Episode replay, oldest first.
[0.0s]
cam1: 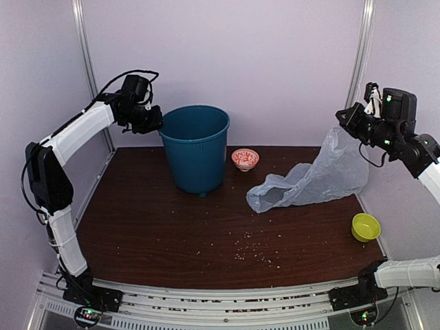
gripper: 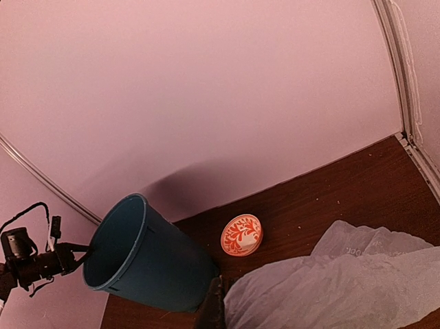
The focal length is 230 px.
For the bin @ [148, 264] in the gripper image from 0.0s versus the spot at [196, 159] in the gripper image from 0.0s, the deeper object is the spot at [196, 159] in the gripper image from 0.0s.
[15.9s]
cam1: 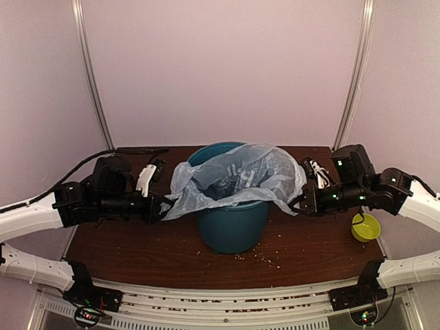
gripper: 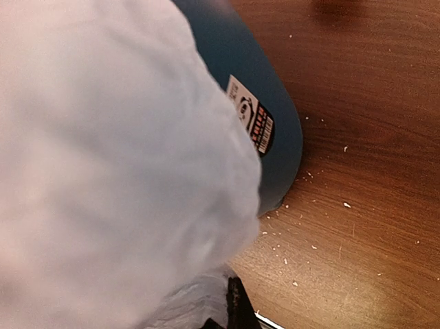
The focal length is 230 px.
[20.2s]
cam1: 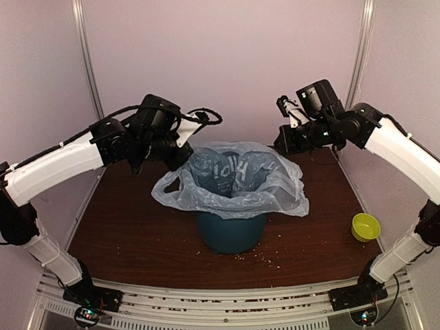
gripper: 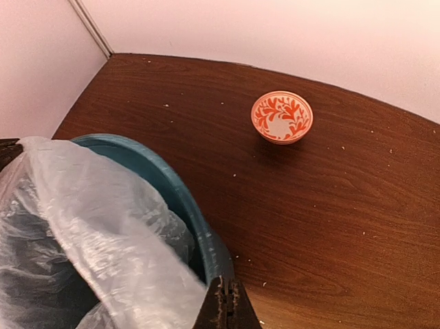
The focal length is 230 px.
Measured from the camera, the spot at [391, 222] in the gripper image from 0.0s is 38.8 cm away.
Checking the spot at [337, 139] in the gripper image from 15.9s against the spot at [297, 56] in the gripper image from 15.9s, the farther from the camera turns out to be the spot at [297, 56] in the gripper image from 15.9s.
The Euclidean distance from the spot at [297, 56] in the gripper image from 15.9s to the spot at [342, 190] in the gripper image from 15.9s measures 21.0 cm.
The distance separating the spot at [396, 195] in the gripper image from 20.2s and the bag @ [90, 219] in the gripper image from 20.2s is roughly 48.4 cm.
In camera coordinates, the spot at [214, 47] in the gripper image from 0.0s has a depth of 43.9 cm.
